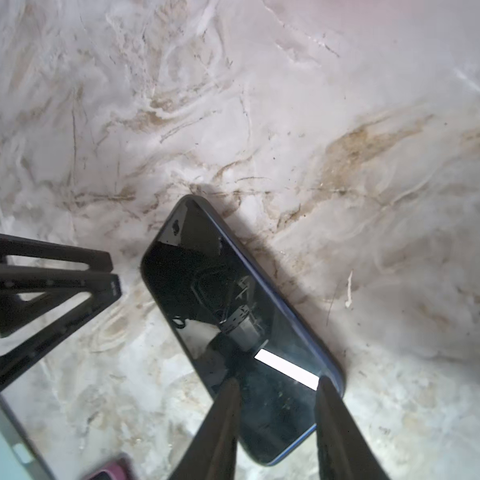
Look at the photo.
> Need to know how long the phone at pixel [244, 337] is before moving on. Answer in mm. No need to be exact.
148 millimeters
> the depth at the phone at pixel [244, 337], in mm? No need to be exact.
156 millimeters
